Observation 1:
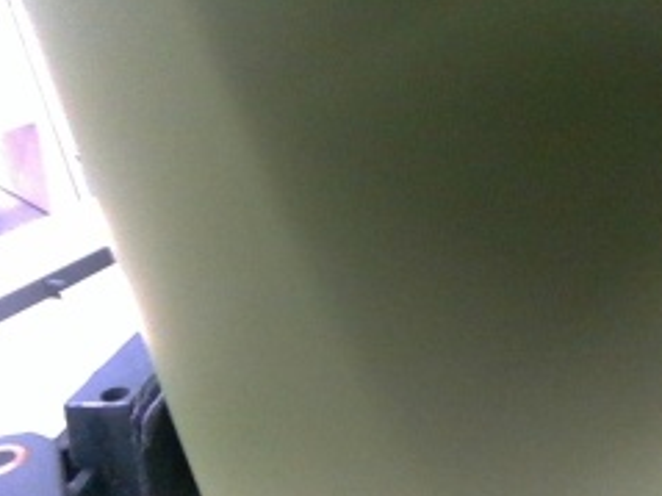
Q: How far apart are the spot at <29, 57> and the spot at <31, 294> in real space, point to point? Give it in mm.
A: 1462 millimetres
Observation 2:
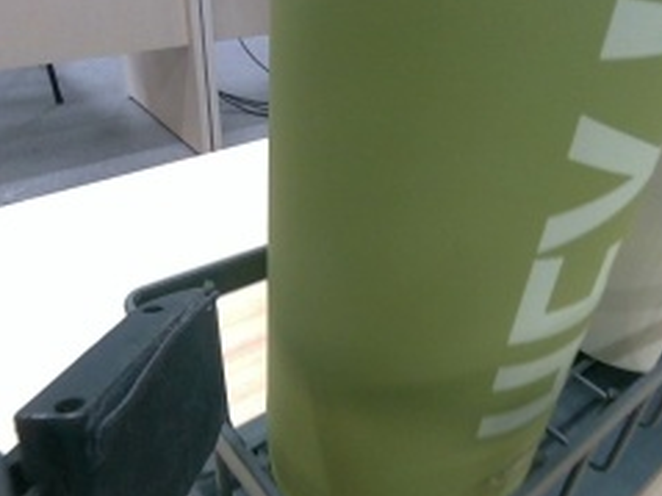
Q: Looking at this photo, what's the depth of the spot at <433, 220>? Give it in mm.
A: 87 millimetres
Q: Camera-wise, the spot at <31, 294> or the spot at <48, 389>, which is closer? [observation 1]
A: the spot at <48, 389>
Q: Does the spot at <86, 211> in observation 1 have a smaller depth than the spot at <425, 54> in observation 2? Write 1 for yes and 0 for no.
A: 0
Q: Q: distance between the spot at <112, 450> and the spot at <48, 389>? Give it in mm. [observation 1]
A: 268 millimetres
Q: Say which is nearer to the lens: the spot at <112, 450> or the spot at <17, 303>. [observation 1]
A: the spot at <112, 450>
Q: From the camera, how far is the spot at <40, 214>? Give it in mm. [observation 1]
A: 1905 millimetres
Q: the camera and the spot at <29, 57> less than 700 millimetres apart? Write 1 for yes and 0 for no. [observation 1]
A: 0
